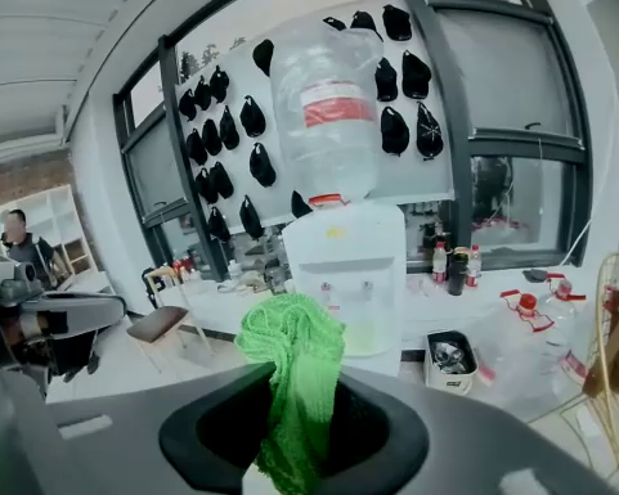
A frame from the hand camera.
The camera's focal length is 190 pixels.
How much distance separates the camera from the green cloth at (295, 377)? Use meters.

Looks like 0.084 meters.

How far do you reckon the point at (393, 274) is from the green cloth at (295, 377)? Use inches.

About 16.5 inches, straight-line.

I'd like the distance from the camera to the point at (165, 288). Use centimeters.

Maybe 157.6 centimeters.

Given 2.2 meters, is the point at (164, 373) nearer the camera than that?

yes

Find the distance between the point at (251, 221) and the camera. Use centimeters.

Close to 123.5 centimeters.

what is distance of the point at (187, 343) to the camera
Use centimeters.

Its depth is about 130.3 centimeters.

